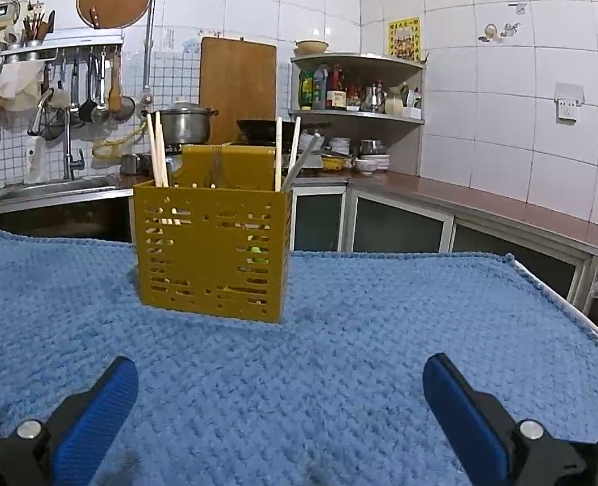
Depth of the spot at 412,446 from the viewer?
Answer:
191 millimeters.
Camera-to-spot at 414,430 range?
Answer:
205 millimeters.
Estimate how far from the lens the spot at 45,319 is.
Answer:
285 millimeters.
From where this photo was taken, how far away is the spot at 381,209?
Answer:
1370 millimeters.
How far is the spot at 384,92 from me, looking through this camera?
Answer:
1668 millimeters.
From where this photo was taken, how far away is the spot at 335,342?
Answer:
308 millimeters.
